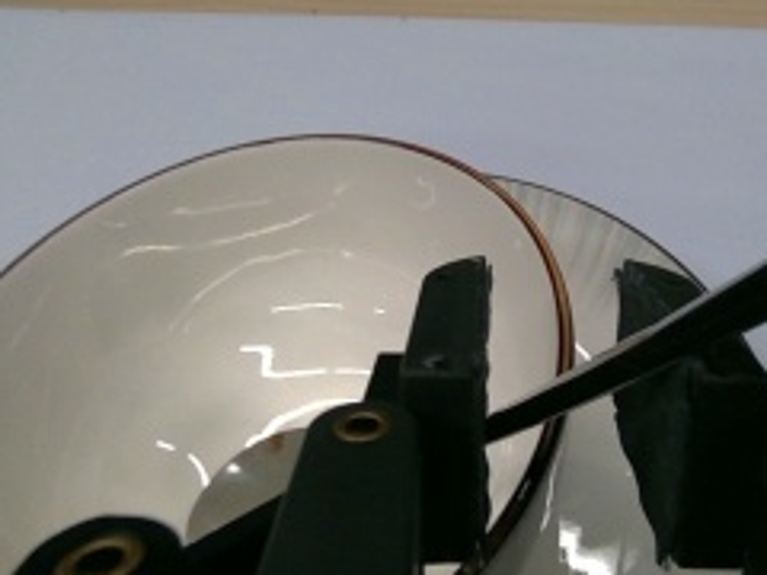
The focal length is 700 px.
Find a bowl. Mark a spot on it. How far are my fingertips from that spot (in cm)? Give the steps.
Where the fingertips would meet: at (539, 305), depth ≈ 11.2 cm
Bowl: at (190, 321), depth ≈ 15.7 cm
Forward = object depth - fingertip depth = 15.7 - 11.2 = 4.5 cm
Right of the fingertips ≈ -7.5 cm
Down from the fingertips ≈ 0.6 cm
Distance = √(forward² + right² + down²) = √(4.5² + (-7.5)² + 0.6²) = 8.8 cm
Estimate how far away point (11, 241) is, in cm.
25.1
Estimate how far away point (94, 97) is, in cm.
31.0
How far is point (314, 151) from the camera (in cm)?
15.2
